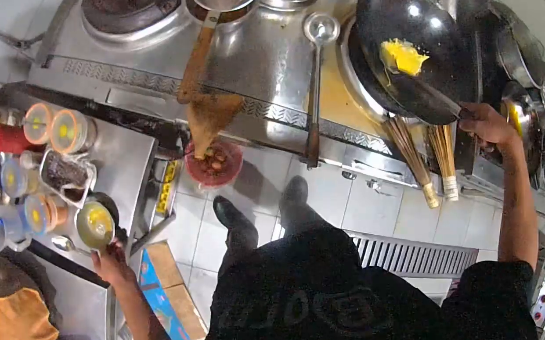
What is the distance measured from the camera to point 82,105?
2.230 feet

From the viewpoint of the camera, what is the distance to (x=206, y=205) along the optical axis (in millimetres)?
1386

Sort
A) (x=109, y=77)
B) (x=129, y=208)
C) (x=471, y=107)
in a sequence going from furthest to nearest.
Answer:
(x=109, y=77), (x=129, y=208), (x=471, y=107)

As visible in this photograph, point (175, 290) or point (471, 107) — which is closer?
point (471, 107)

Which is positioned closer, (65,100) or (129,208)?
(129,208)

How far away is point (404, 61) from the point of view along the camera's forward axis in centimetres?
72.8

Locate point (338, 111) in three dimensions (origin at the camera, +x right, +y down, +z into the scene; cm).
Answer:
(19.5, -17.2, 77.5)

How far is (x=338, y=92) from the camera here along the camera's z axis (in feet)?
2.533

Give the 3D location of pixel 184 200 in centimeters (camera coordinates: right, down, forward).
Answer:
(-46.4, 16.1, 136.7)

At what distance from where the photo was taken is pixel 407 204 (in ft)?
5.087

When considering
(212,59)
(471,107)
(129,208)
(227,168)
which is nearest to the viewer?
(471,107)

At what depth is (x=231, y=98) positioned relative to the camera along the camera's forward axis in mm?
669

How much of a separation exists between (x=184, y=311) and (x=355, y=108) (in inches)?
51.94

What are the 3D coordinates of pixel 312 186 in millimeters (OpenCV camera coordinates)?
(217, 86, 1443)

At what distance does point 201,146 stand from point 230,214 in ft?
2.402

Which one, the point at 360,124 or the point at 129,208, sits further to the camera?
the point at 360,124

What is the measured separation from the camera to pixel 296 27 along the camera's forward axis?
0.737 m

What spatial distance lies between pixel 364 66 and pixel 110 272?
2.841ft

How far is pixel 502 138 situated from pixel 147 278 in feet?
5.104

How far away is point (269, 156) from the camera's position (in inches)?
58.94

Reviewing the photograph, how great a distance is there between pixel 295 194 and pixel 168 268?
795mm

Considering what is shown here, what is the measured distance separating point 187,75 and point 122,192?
318 millimetres

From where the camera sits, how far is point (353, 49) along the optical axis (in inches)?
28.96
